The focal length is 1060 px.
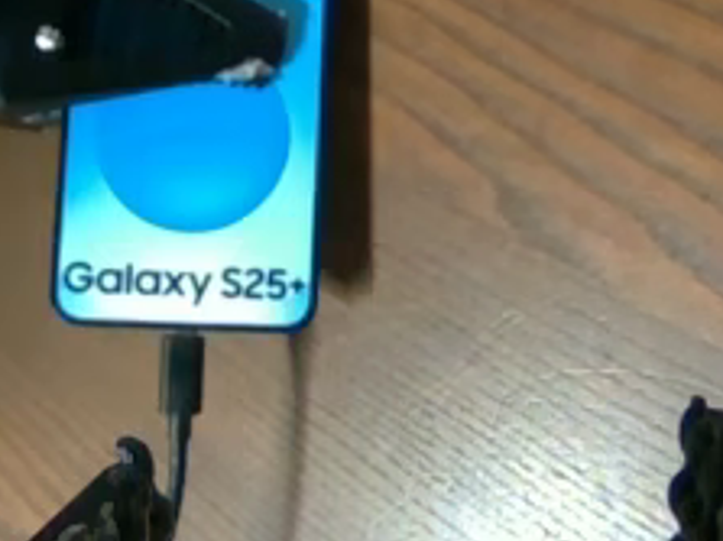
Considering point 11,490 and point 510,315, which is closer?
point 510,315

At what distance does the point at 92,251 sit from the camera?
303 millimetres

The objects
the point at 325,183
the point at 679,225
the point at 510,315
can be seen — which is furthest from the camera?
the point at 325,183

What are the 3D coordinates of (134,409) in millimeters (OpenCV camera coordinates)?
(-77, 46, 367)

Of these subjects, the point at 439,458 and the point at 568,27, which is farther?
the point at 439,458

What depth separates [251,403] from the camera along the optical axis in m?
0.341

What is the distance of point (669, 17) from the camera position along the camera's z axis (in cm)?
26.5

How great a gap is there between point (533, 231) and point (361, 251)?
0.056 metres

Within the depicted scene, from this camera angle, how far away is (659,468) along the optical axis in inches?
10.76

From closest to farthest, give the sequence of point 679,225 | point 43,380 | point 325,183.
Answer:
point 679,225 → point 325,183 → point 43,380

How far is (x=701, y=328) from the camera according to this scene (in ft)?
0.871

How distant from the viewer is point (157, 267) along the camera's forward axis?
0.992 ft

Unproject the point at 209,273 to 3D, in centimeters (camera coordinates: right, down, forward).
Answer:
(-4.3, 0.0, 30.2)

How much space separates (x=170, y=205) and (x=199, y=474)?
9.9cm

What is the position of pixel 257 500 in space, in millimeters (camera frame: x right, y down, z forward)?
(-32, 71, 341)

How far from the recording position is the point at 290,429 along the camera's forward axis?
1.095ft

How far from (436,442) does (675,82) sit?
0.121 m

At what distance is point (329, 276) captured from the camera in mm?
323

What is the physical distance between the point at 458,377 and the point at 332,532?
0.066 m

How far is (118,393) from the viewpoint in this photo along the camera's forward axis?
1.220ft

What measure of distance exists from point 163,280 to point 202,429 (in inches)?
2.75

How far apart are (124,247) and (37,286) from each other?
103 mm
